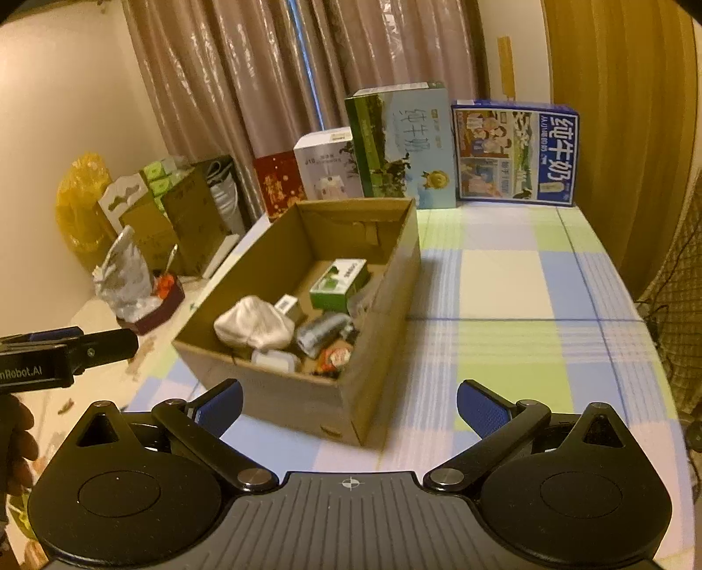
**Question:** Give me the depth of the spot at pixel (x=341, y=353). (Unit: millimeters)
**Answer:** 428 millimeters

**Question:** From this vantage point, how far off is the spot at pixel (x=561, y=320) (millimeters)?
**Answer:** 405 millimeters

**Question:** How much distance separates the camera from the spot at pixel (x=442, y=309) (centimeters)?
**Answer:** 47.5 centimeters

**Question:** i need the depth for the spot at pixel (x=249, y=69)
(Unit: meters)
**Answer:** 1.279 meters

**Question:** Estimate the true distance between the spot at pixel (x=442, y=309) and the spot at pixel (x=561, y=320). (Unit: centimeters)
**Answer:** 18.4 centimeters

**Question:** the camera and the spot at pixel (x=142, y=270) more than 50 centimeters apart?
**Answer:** Yep

